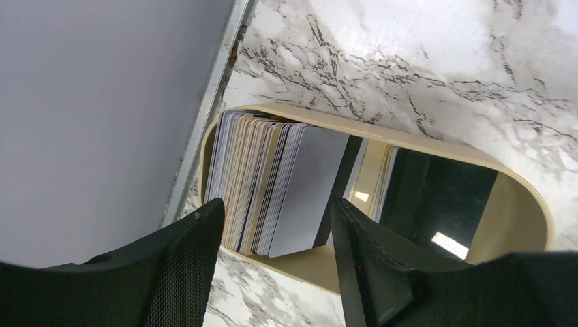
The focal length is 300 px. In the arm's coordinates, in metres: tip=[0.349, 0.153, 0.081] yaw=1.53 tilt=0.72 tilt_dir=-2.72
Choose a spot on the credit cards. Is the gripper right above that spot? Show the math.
Credit cards: at (272, 184)
Spot straight below the gripper: (292, 191)
Offset right in the image ~ -0.010 m
Offset up in the image ~ 0.005 m
Image right, in the arm's axes = (cos(yaw), sin(yaw)) = (cos(1.53), sin(1.53)) = (0.041, 0.999)
Image up, in the arm's axes = (-sin(yaw), cos(yaw)) = (-0.999, 0.041)
Move = offset right * image right + offset up * image up = -0.010 * (0.041, 0.999) + 0.005 * (-0.999, 0.041) = (-0.005, -0.010) m
Goal = tip + move = (0.349, 0.153) + (-0.005, -0.010) = (0.344, 0.143) m
Length of the move = sqrt((-0.005)**2 + (-0.010)**2) = 0.011 m
Lined up (within 0.02 m)? 0.011 < 0.02, so yes
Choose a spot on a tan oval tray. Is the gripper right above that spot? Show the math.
Tan oval tray: at (436, 146)
Spot straight below the gripper: (292, 191)
Offset right in the image ~ 0.073 m
Offset up in the image ~ 0.029 m
Image right, in the arm's axes = (cos(yaw), sin(yaw)) = (cos(1.53), sin(1.53)) = (0.041, 0.999)
Image up, in the arm's axes = (-sin(yaw), cos(yaw)) = (-0.999, 0.041)
Move = offset right * image right + offset up * image up = 0.073 * (0.041, 0.999) + 0.029 * (-0.999, 0.041) = (-0.026, 0.074) m
Goal = tip + move = (0.349, 0.153) + (-0.026, 0.074) = (0.323, 0.227) m
Length of the move = sqrt((-0.026)**2 + 0.074**2) = 0.078 m
Lined up (within 0.02 m)? 0.078 >= 0.02, so no
